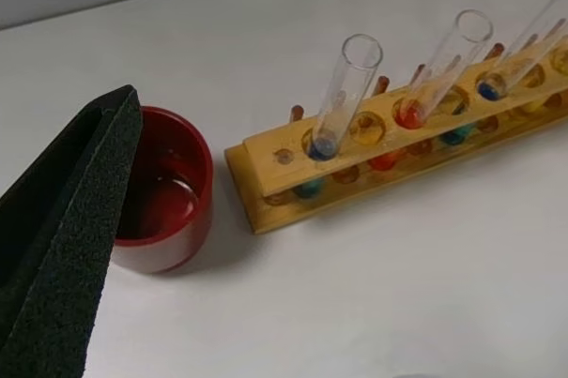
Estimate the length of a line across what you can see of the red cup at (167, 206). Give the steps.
Real size ~ 9.4 cm
Endpoints: (154, 272), (185, 120)
Size in pixels = sqrt((185 - 154)**2 + (272 - 120)**2) = 155 px
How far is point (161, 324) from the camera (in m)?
0.384
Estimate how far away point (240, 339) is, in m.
0.385
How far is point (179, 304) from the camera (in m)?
0.391
